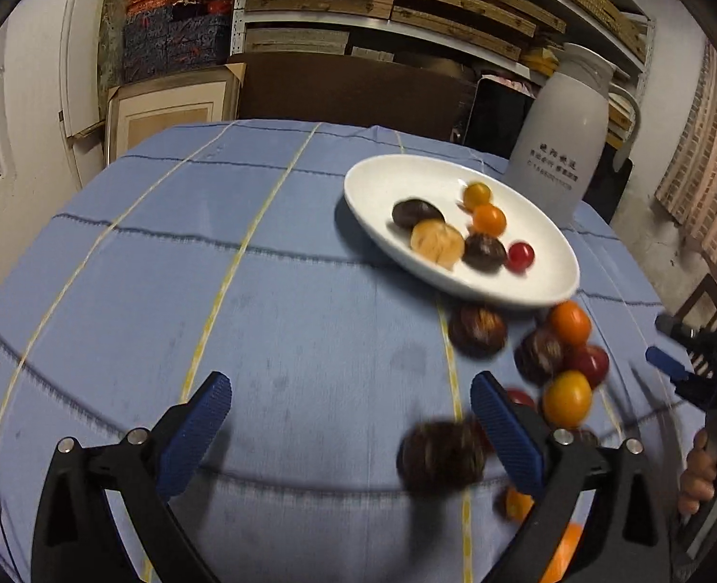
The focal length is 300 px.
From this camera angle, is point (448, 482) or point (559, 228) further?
point (559, 228)

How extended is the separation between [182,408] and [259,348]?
90mm

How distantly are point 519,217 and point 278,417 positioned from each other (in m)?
0.351

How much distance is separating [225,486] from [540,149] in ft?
1.629

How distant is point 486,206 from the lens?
27.5 centimetres

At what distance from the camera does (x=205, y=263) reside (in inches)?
8.15

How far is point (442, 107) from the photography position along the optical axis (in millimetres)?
953

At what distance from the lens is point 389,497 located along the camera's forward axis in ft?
0.393

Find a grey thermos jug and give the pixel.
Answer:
(564,126)

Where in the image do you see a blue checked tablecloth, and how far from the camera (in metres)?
[258, 275], 0.208 metres

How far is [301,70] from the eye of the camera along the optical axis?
83.3 centimetres

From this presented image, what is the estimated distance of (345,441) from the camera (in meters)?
0.138

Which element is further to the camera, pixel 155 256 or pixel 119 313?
pixel 155 256

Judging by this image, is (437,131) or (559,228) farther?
(437,131)

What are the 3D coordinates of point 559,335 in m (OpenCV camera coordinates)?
(0.159, 0.034, 0.191)

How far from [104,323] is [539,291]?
360mm

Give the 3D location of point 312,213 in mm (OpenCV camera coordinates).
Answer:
(-45, -76, 275)

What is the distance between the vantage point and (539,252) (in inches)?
11.47

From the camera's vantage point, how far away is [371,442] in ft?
0.457
